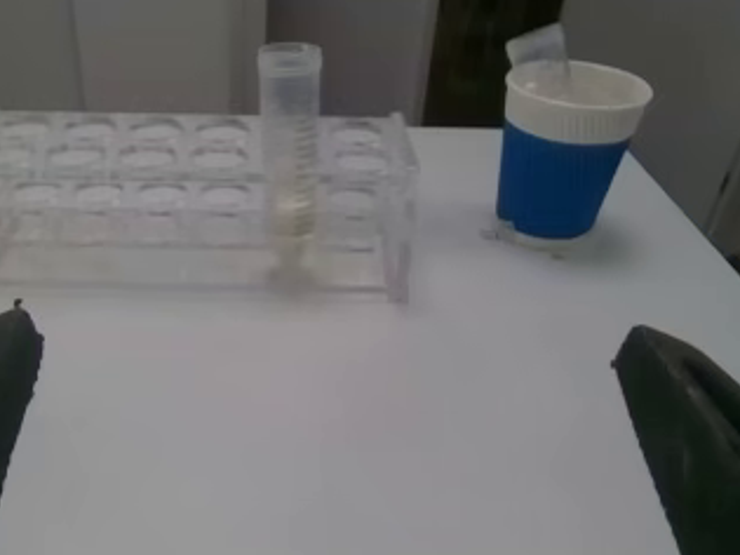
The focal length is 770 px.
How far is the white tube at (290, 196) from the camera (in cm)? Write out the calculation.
True size ≈ 12.5 cm
Edge pixels: (290, 43), (290, 288)
Apparent size = 288 - 43 = 245 px
Depth = focal length × true size / apparent size = 770 × 12.5 / 245 = 39.3 cm
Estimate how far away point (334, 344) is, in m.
0.384
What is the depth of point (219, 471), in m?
0.316
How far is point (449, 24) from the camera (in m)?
2.637
